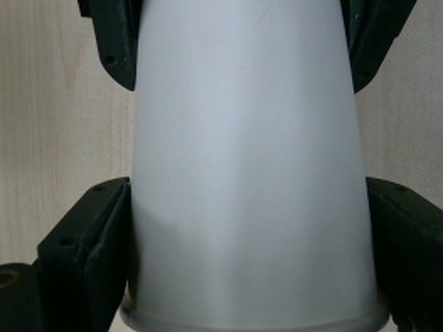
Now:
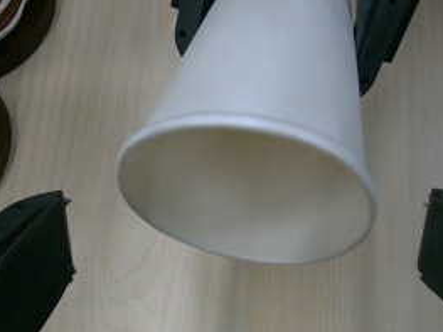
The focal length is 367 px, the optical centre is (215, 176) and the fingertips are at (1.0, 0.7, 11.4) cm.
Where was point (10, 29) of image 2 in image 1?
out of view
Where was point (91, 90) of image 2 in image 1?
[0, 5]
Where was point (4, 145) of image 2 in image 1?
out of view
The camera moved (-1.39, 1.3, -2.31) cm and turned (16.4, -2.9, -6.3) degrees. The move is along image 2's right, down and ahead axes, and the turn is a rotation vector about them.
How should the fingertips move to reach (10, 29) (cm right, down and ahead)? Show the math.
Match in image 1: out of view, so can't triangulate
Depth by eye ≈ 22.6 cm
Right of the camera ≈ -12.8 cm
Down from the camera ≈ -9.1 cm
Offset = (right, down, depth) − fingertips = (-12.8, -9.1, 22.6) − (1.0, 0.7, 11.4) = (-13.8, -9.8, 11.2) cm
Between the fingers? no
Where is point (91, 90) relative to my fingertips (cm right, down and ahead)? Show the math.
Match in image 1: (0, 5)
Lens distortion: small
Without the rotation = (0, 5) rotated by (-16.4, 2.9, 6.3) degrees = (54, 105)
Disparity in x = 54 − 91 = -37 px
Pixels from centre = 54 − 215 = -161 px
Depth = (focal length × move right − pixels from centre × move ahead) / disparity = (367 × (-1.39) − (-161) × (-2.31)) / (-37) = (-510.13 − 371.91) / (-37) = -882.04 / (-37) = 23.8 cm
Right of the camera = (x − centre x) × depth / focal length = (91 − 215) × 23.8 / 367 = -8.0 cm
Down from the camera = (y − centre y) × depth / focal length = (90 − 176) × 23.8 / 367 = -5.6 cm
Offset = (right, down, depth) − fingertips = (-8.0, -5.6, 23.8) − (1.0, 0.7, 11.4) = (-9.0, -6.3, 12.4) cm
Between the fingers? no
